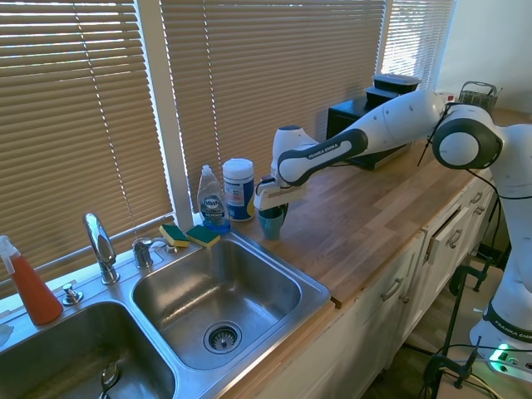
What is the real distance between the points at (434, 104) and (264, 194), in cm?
51.0
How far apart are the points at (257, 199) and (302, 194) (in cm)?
18.2
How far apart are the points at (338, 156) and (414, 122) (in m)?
0.180
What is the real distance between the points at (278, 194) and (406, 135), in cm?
42.7
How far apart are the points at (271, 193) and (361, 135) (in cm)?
35.4
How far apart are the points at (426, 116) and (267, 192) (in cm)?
48.0
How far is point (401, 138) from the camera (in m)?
0.764
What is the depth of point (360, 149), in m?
0.783
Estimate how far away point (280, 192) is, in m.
1.057
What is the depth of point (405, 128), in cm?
74.3
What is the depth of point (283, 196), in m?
1.071
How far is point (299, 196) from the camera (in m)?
1.119
